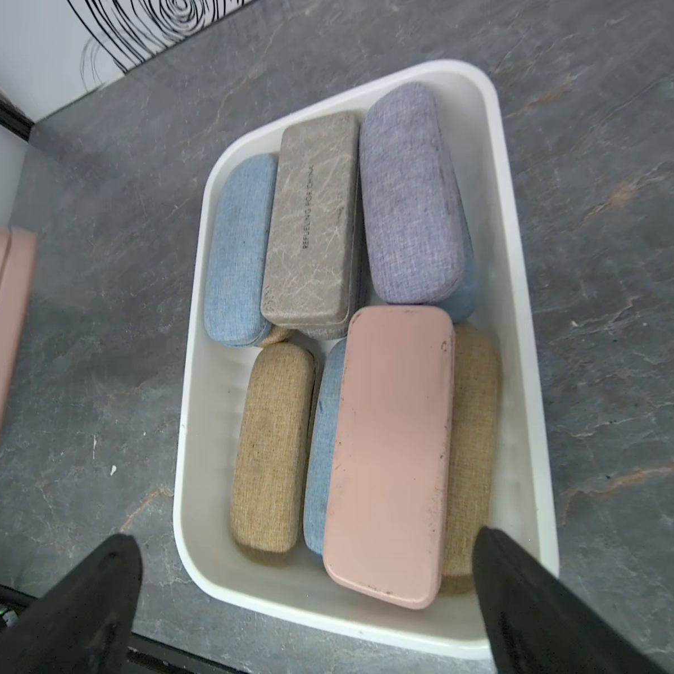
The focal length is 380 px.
Q: How much approach distance remains between the fingertips and the white storage box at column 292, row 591 (cm)? No need to be exact.
A: 9
Q: Is the closest approach of the TCP's axis to the blue case at column 236, row 324 within 3cm? Reply YES or NO.
A: NO.
Q: Guess how far the blue case at column 236, row 324 is from the lens. (in cm) No need to be exact.
A: 30
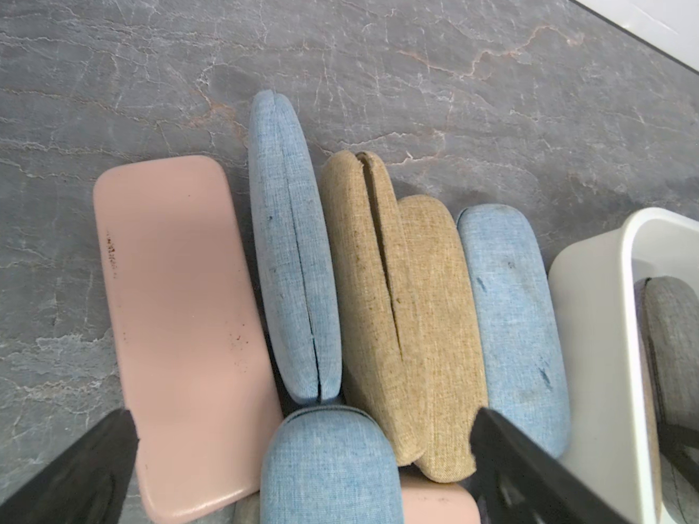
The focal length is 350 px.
Q: How much approach distance remains between the fingertips and the pink case at column 191, row 346 (cm)? No need to be exact.
A: 7
Q: Is the closest approach of the TCP's axis to the pink case at column 191, row 346 within 4cm? Reply YES or NO.
A: NO.
Q: Guess how far the white plastic tub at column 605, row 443 is from the lens. (in cm) No need to be exact.
A: 21
